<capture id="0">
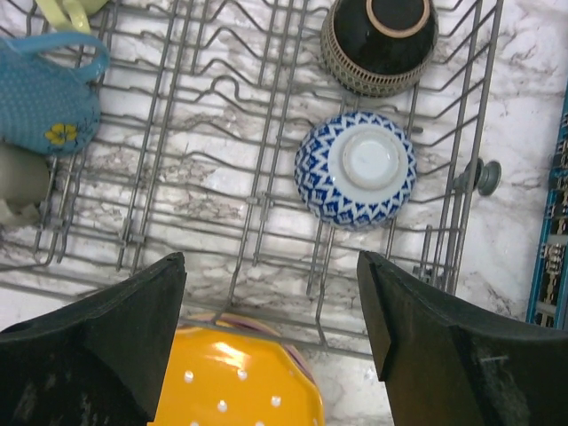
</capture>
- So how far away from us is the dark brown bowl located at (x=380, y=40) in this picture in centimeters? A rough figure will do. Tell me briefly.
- Around 29 centimetres.
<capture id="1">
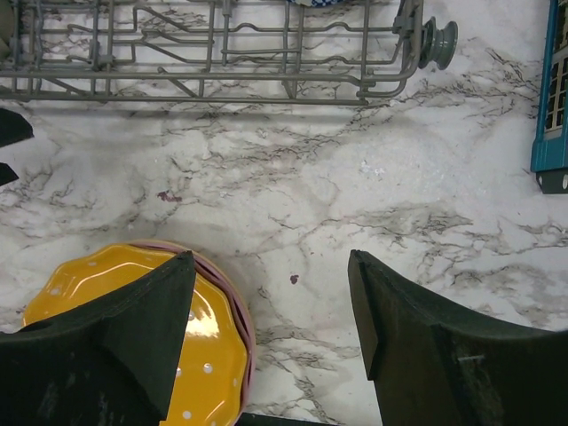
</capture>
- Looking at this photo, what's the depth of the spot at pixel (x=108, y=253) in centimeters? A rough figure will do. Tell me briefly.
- Somewhere near 29 centimetres.
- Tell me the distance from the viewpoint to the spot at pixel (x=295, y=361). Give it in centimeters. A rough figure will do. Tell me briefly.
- The depth is 34 centimetres.
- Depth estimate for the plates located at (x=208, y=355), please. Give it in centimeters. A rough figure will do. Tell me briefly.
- Roughly 30 centimetres.
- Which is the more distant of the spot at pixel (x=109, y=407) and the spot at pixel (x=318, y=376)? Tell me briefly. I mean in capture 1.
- The spot at pixel (x=318, y=376) is deeper.
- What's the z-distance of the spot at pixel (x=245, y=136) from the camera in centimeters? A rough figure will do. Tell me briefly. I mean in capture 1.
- About 33 centimetres.
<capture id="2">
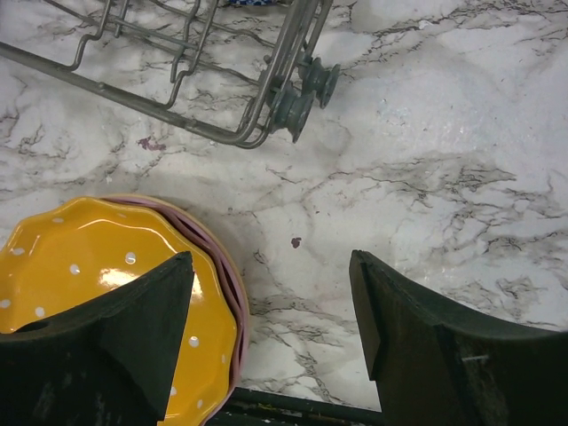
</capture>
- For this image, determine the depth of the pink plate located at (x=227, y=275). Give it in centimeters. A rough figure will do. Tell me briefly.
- Somewhere near 25 centimetres.
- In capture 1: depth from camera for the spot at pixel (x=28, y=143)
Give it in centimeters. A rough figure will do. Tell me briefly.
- It's about 35 centimetres away.
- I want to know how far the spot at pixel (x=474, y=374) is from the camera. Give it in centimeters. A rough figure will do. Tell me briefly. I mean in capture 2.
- 6 centimetres from the camera.
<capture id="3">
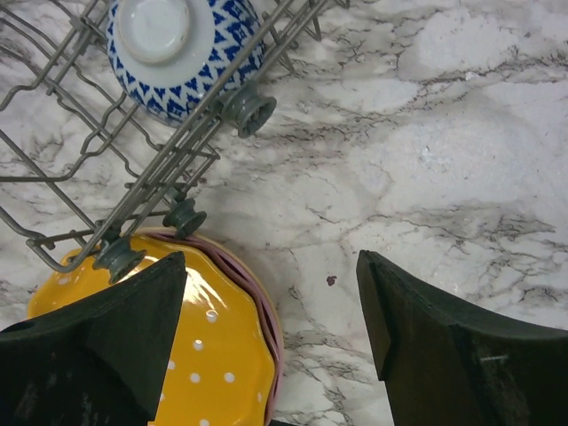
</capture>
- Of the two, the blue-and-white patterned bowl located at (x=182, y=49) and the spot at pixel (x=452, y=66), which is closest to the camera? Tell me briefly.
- That would be the blue-and-white patterned bowl located at (x=182, y=49).
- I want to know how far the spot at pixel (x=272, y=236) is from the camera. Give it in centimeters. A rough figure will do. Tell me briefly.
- 29 centimetres or so.
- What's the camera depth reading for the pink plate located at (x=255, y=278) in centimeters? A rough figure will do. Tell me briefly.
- I'd say 26 centimetres.
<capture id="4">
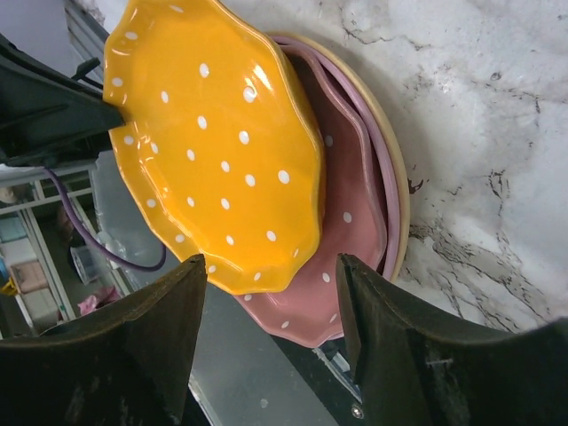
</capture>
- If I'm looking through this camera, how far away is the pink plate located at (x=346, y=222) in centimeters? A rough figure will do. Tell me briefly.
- 19 centimetres.
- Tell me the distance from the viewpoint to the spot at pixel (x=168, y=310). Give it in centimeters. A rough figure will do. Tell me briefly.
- I'd estimate 10 centimetres.
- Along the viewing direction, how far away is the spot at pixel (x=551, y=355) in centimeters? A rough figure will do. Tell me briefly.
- Estimated at 3 centimetres.
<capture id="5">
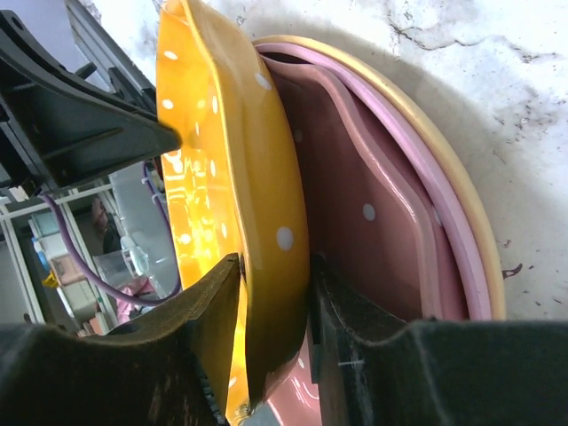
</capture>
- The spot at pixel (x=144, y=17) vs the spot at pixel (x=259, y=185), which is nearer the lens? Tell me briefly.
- The spot at pixel (x=259, y=185) is closer to the camera.
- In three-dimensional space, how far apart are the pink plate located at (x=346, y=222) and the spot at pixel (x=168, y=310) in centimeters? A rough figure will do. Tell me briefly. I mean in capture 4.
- The distance is about 12 centimetres.
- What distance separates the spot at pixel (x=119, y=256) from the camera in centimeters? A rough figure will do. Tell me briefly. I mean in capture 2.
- I'd say 26 centimetres.
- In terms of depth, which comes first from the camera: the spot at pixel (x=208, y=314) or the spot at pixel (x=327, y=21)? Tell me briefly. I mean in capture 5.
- That would be the spot at pixel (x=208, y=314).
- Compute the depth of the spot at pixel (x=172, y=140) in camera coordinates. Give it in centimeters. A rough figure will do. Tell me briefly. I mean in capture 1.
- I'd estimate 34 centimetres.
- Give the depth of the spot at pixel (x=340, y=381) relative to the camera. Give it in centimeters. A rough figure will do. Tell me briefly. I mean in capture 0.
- Its depth is about 35 centimetres.
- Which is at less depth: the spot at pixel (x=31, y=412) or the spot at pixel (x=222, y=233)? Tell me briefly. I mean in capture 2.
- The spot at pixel (x=31, y=412) is closer.
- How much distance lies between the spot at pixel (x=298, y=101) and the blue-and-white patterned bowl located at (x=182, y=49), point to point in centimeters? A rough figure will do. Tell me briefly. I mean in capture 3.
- That's roughly 10 centimetres.
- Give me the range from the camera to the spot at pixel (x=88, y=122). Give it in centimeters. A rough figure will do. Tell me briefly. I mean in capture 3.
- I'd say 31 centimetres.
